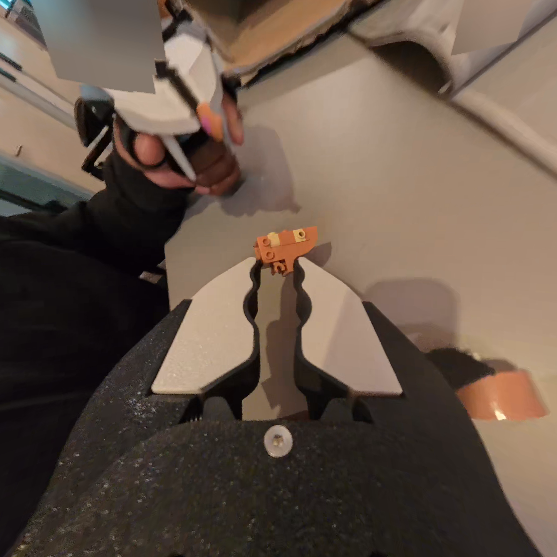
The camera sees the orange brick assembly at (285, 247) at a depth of 5 inches.
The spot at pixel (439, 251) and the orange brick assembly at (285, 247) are 4 inches apart.
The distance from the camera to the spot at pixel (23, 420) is 7 inches.
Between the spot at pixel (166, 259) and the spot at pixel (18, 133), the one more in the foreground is the spot at pixel (166, 259).
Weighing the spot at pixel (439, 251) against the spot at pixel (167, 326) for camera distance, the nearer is the spot at pixel (167, 326).
